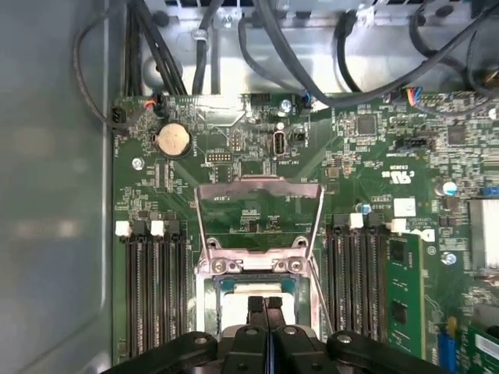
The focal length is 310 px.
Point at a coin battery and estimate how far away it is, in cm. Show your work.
Location: (173, 138)
Endpoints: (161, 127), (187, 153)
Apparent span = √((187 - 161)² + (153 - 127)²) = 37 px
True span ≈ 2.3 cm
Distance from the camera = focal length × true span / apparent span = 310 × 2.3 / 37 = 19.3 cm
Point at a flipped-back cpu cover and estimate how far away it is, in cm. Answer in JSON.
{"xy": [257, 185], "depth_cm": 19.4}
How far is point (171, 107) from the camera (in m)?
0.20
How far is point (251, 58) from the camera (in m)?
0.21
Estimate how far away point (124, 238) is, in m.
0.18
